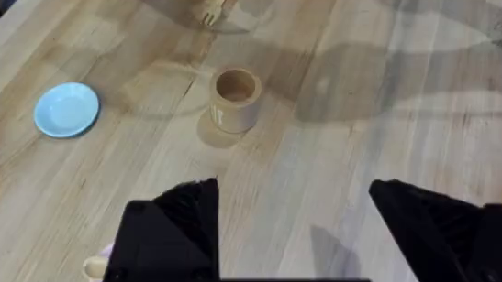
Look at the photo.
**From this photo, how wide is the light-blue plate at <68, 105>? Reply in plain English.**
7.9 centimeters or so.

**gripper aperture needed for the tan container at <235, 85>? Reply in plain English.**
Something like 5.1 centimeters.

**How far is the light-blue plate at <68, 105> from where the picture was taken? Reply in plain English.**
Depth: 42.4 centimeters.

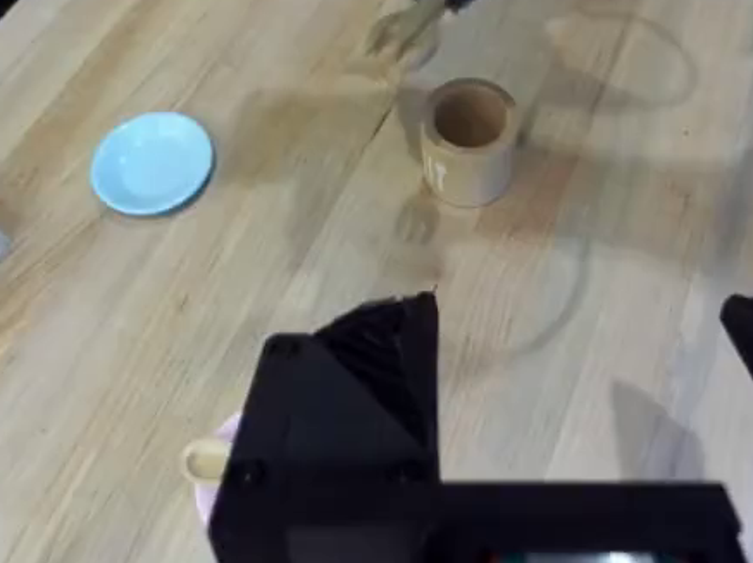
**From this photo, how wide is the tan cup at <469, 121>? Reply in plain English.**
5.3 centimeters or so.

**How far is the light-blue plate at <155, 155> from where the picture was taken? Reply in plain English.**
Depth: 42.4 centimeters.

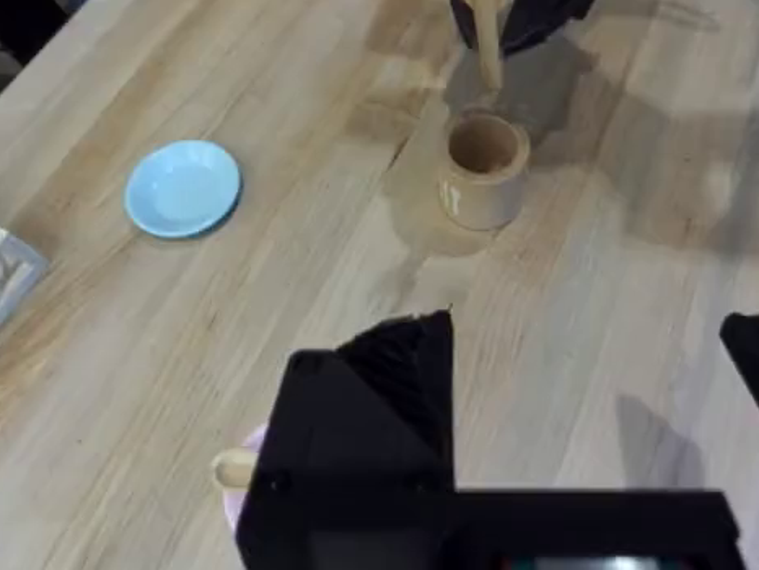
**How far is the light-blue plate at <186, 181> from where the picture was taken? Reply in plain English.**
Depth: 42.4 centimeters.

